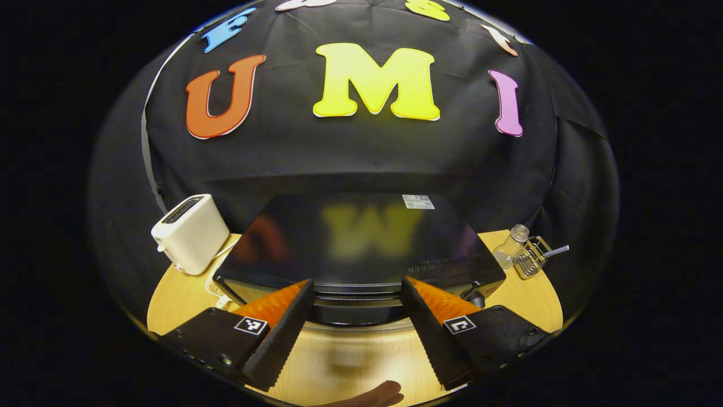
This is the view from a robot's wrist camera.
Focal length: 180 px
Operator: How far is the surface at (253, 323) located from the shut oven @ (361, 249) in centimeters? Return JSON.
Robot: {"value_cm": 13.1}
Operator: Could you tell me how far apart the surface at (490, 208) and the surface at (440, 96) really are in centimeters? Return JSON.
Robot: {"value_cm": 46.9}
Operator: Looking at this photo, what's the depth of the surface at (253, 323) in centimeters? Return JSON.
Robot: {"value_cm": 6.1}
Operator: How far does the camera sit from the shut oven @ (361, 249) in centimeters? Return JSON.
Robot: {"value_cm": 17.7}
